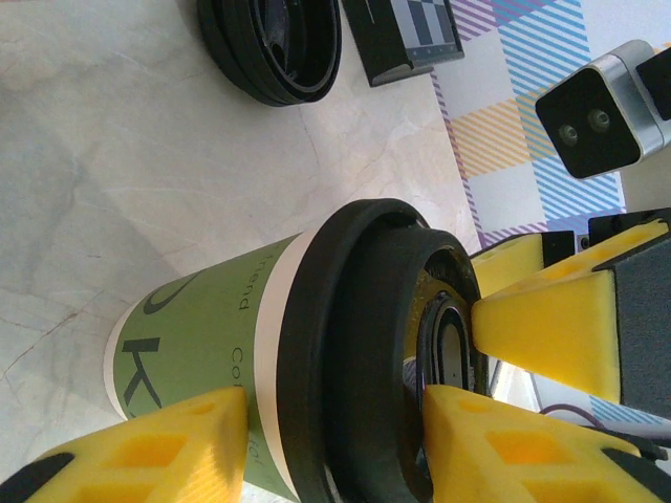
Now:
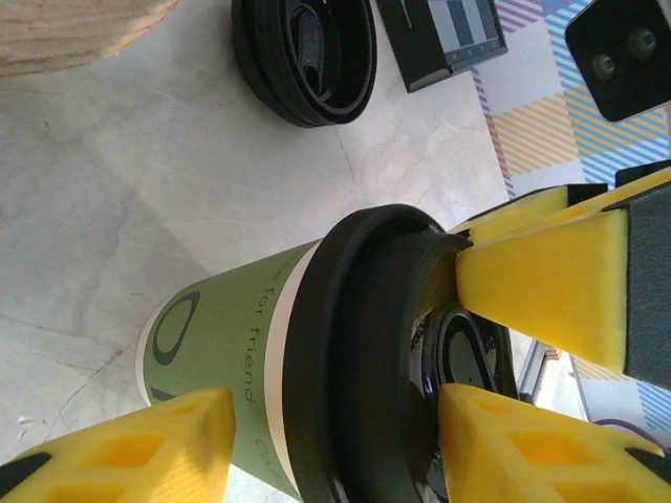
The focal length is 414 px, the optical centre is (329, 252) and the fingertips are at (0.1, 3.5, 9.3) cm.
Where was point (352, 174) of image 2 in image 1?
[317, 158]
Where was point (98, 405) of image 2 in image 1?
[48, 368]
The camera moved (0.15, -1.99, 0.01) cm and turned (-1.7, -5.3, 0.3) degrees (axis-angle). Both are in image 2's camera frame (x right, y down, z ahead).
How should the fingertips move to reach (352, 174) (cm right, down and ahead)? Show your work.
Match in image 1: (317, 158)
Lens distortion: small
Without the rotation = (317, 158) rotated by (1.7, 5.3, -0.3) degrees = (355, 145)
Shift in y = 145 - 174 = -29 px
Pixels from centre = 145 - 252 = -107 px
Depth = (focal length * move down - pixels from centre * move ahead) / shift = (414 * (-1.99) - (-107) * 0.01) / (-29) = (-823.86 - (-1.07)) / (-29) = -822.79 / (-29) = 28.4 cm
Right of the camera = (x - centre x) * depth / focal length = (352 - 329) * 28.4 / 414 = 1.6 cm
Down from the camera = (y - centre y) * depth / focal length = (174 - 252) * 28.4 / 414 = -5.4 cm
Offset = (right, down, depth) - fingertips = (1.6, -5.4, 28.4) - (0.1, 3.5, 9.3) = (1.5, -8.9, 19.1) cm
Between the fingers? no
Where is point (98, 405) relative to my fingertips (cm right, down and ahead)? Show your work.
Match in image 1: (48, 368)
Lens distortion: small
Without the rotation = (48, 368) rotated by (1.7, 5.3, -0.3) degrees = (103, 350)
Shift in y = 350 - 405 = -55 px
Pixels from centre = 350 - 252 = 98 px
Depth = (focal length * move down - pixels from centre * move ahead) / shift = (414 * (-1.99) - 98 * 0.01) / (-55) = (-823.86 - 0.98) / (-55) = -824.84 / (-55) = 15.0 cm
Right of the camera = (x - centre x) * depth / focal length = (98 - 329) * 15.0 / 414 = -8.4 cm
Down from the camera = (y - centre y) * depth / focal length = (405 - 252) * 15.0 / 414 = 5.5 cm
Offset = (right, down, depth) - fingertips = (-8.4, 5.5, 15.0) - (0.1, 3.5, 9.3) = (-8.5, 2.0, 5.7) cm
Between the fingers? no
